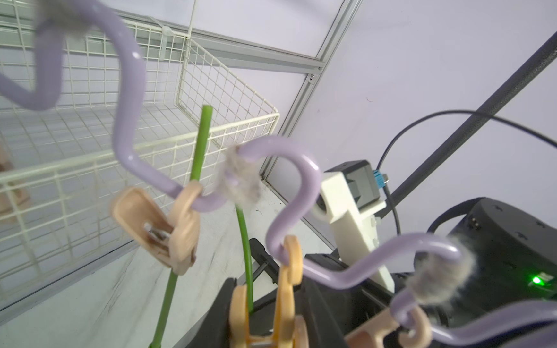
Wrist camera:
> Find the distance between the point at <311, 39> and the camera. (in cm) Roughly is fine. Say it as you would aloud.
fifty-one centimetres
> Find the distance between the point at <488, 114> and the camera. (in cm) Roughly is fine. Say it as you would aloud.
twenty-five centimetres
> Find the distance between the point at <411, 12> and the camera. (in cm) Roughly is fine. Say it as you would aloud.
forty-eight centimetres
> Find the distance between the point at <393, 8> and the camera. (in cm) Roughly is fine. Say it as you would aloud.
forty-nine centimetres
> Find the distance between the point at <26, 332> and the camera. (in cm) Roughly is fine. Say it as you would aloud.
thirty centimetres
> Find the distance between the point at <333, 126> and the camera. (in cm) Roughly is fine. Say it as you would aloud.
sixty-four centimetres
